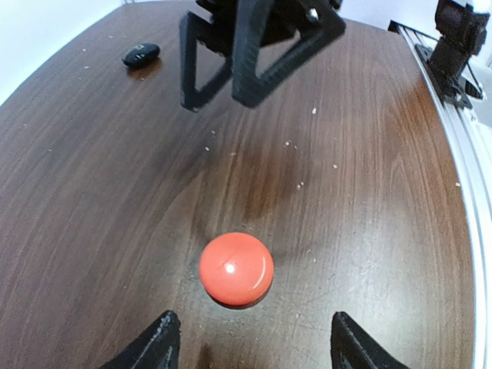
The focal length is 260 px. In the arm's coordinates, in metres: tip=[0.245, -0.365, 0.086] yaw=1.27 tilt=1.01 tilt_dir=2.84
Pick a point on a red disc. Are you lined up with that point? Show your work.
Red disc: at (236, 263)
Spot straight below the gripper: (254, 333)
Offset right in the picture ≈ -0.011 m
Offset up in the picture ≈ 0.043 m
Picture right, in the arm's axes = (cos(yaw), sin(yaw)) = (cos(1.27), sin(1.27)) = (0.296, 0.955)
Picture up, in the arm's axes = (-sin(yaw), cos(yaw)) = (-0.955, 0.296)
Move = offset right × picture right + offset up × picture up = -0.011 × (0.296, 0.955) + 0.043 × (-0.955, 0.296) = (-0.044, 0.002) m
Target = tip + move = (0.245, -0.365) + (-0.044, 0.002) = (0.201, -0.363) m
Distance to move = √((-0.044)² + 0.002²) = 0.044 m
Lined up (within 0.02 m)? 0.044 ≥ 0.02, so no
